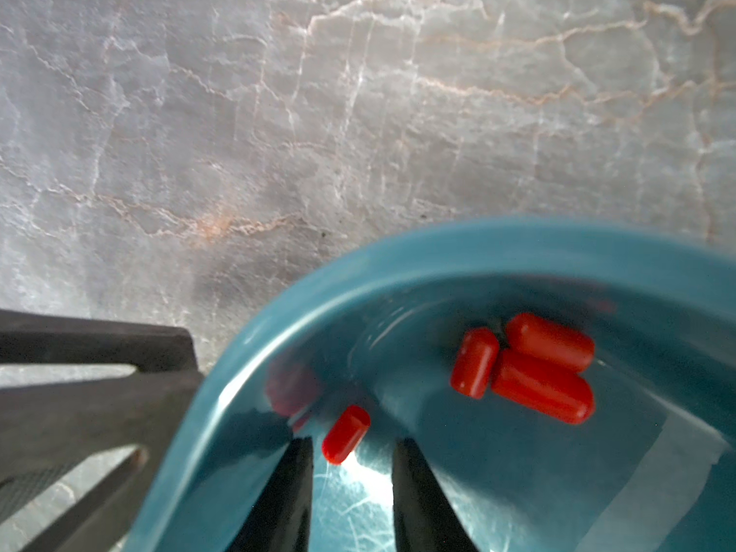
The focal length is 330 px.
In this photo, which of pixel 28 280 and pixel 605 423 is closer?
pixel 605 423

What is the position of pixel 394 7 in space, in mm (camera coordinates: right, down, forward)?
(8, -76, 100)

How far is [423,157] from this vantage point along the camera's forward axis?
101mm

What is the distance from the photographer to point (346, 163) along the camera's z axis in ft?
0.35

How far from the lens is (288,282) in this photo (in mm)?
113

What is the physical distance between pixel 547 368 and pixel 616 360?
1.8 cm

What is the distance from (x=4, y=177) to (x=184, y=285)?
0.360 ft

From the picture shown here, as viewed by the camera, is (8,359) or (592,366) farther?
(592,366)

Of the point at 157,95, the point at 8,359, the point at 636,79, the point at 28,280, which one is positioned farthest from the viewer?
the point at 28,280

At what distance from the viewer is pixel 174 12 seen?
11.7 cm

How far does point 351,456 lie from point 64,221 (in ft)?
0.50

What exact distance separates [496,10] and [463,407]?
106 millimetres

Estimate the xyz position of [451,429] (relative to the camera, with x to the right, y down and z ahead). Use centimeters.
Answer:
(2.5, 4.3, 10.1)

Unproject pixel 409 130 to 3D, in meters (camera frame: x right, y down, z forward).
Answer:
(0.012, -0.042, 0.101)

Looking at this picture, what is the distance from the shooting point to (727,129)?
8.6cm

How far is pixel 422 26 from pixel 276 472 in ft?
0.41

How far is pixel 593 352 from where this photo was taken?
3.43 inches

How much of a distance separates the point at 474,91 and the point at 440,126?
1.2 centimetres

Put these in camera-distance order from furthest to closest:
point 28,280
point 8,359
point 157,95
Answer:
point 28,280 → point 157,95 → point 8,359

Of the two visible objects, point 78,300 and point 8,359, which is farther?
point 78,300

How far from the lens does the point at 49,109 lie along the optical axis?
133 mm

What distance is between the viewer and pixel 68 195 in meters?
0.13

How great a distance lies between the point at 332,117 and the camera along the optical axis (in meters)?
0.11
